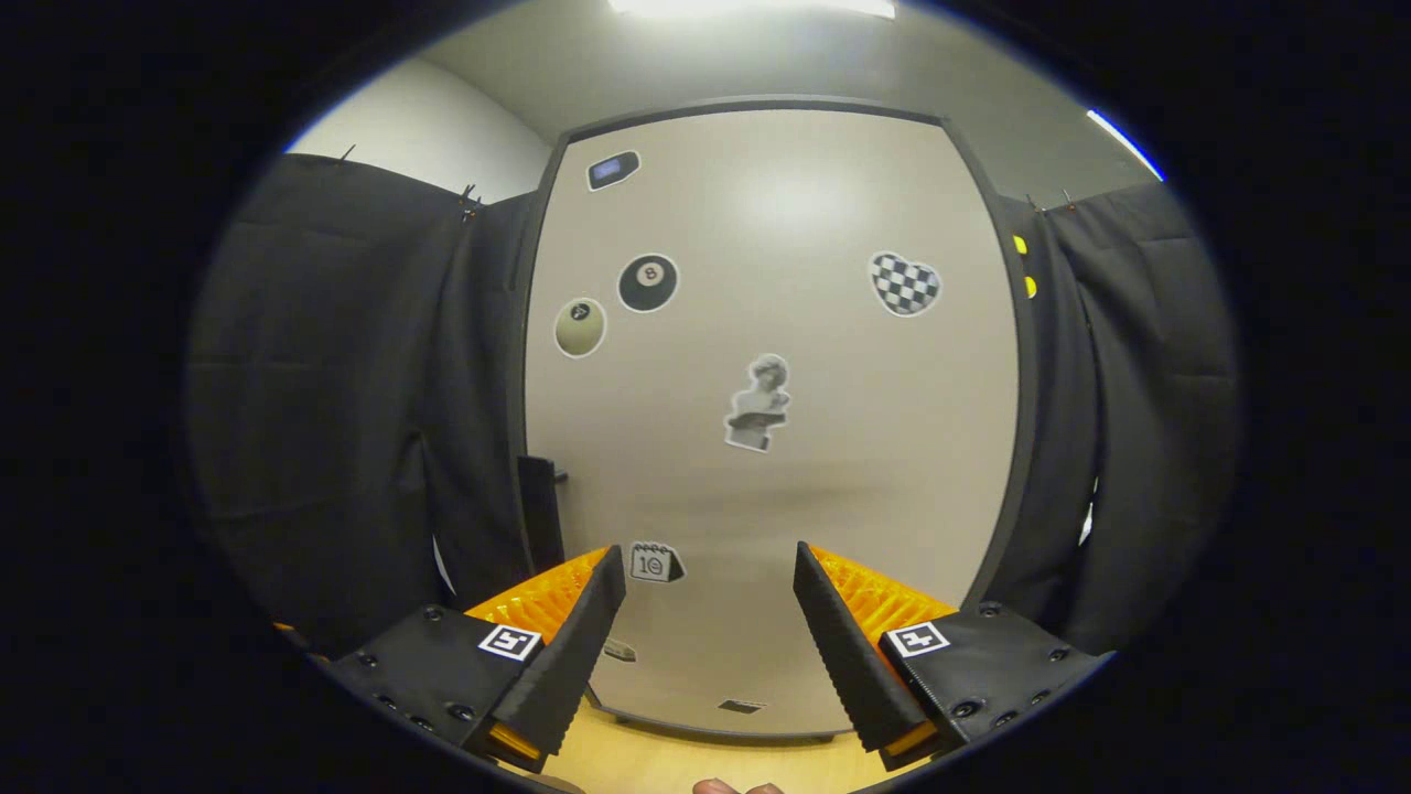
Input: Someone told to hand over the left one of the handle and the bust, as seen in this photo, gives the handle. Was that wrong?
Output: no
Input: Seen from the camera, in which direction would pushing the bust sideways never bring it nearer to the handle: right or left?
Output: right
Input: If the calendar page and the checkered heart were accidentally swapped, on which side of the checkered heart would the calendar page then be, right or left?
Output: right
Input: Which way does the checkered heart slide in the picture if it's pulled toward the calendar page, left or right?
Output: left
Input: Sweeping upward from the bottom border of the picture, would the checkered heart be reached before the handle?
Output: no
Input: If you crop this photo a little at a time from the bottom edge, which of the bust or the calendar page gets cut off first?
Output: the calendar page
